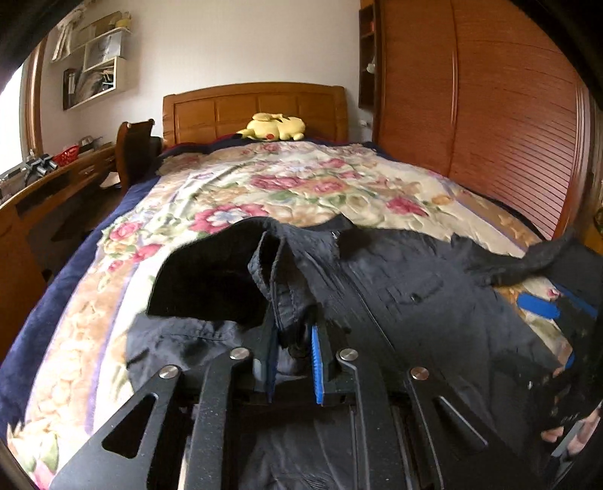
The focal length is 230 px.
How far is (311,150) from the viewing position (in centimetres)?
128.6

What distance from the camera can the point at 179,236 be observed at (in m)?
0.497

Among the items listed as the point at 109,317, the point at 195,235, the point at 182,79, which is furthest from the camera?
the point at 182,79

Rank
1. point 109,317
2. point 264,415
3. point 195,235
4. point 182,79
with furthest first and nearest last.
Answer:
point 182,79
point 195,235
point 109,317
point 264,415

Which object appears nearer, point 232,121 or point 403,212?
point 403,212

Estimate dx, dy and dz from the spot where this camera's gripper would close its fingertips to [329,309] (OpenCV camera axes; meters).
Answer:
(0.047, 0.042, 0.181)

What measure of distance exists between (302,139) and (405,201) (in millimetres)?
1002

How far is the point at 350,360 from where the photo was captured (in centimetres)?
7.3

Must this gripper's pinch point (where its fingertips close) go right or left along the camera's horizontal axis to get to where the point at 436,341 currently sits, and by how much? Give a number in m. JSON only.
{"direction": "right", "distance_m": 0.185}

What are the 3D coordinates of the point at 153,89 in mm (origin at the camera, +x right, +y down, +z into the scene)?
(-1052, -1226, 1165)

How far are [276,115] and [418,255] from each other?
4.580 ft

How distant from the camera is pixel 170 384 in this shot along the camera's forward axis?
58 millimetres

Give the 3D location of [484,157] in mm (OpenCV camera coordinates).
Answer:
(806, -410, 680)

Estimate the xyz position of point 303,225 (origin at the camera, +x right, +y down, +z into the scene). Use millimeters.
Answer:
(21, -64, 532)

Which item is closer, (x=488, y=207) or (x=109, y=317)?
(x=109, y=317)

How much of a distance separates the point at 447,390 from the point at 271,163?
114.9 cm

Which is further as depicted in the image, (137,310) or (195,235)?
(195,235)

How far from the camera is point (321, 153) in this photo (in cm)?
125.3

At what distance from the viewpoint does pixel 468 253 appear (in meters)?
0.370

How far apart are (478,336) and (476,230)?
0.418 meters

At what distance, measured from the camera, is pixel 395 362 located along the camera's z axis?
9.27 inches

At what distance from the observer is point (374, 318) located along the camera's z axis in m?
0.297

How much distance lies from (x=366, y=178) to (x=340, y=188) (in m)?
0.194

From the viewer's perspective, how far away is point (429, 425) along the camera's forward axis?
4.3 centimetres

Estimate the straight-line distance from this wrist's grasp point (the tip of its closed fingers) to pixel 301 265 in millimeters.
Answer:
262

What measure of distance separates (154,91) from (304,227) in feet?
5.597

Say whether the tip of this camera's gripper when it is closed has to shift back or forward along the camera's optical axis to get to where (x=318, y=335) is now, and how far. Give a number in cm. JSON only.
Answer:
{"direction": "back", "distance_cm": 4.2}
